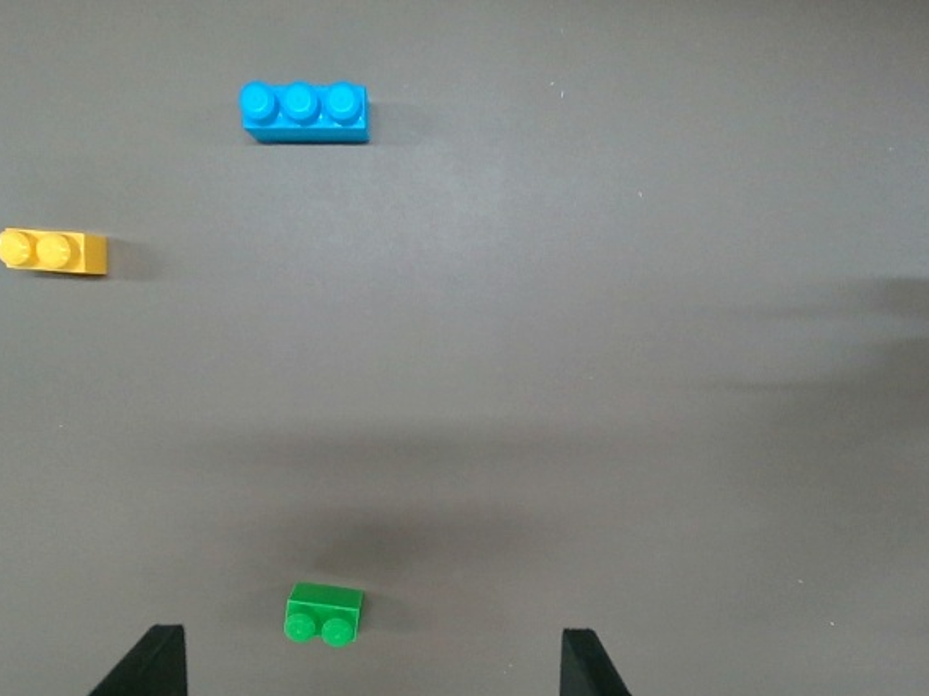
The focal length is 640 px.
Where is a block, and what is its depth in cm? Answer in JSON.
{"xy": [283, 114], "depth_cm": 47.6}
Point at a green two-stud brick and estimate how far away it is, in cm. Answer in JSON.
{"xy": [325, 611], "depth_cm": 54.0}
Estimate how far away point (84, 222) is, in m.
0.53
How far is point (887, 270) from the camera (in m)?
0.54
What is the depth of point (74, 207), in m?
0.53
